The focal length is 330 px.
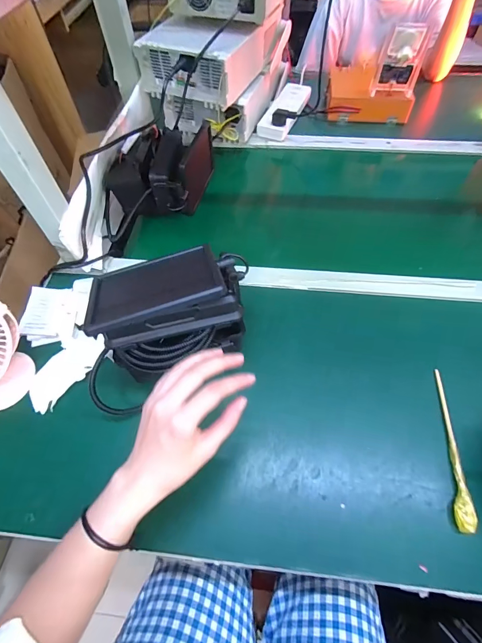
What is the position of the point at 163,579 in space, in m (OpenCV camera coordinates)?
(-0.123, 0.408, 0.518)

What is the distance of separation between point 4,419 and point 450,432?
2.022 feet

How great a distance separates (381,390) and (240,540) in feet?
0.919

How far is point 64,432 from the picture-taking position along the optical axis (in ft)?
1.491

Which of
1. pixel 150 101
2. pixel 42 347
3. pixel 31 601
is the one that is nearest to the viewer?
pixel 31 601

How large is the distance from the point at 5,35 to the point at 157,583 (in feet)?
6.092

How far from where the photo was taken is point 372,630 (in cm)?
47.2

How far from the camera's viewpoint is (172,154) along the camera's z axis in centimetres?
64.3

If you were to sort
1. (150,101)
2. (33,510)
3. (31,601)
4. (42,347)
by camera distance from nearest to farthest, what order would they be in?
1. (31,601)
2. (33,510)
3. (42,347)
4. (150,101)

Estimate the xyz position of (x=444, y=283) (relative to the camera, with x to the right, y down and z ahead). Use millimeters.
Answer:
(342, -63, 549)

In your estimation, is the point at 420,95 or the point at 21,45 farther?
the point at 21,45

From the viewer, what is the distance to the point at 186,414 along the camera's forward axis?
0.932 ft

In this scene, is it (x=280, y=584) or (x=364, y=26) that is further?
(x=364, y=26)

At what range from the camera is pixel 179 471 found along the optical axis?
0.299 meters

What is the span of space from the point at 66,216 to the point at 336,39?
41.15 inches

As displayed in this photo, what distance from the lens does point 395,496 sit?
0.408 meters

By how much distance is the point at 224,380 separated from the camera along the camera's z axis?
1.009 ft

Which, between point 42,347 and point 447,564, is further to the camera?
point 42,347

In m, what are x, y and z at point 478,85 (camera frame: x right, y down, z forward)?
(0.637, -0.633, 0.879)

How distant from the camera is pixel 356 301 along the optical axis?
558mm

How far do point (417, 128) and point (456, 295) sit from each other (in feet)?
2.594

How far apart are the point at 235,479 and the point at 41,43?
181.2 cm

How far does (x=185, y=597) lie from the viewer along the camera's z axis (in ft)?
1.616
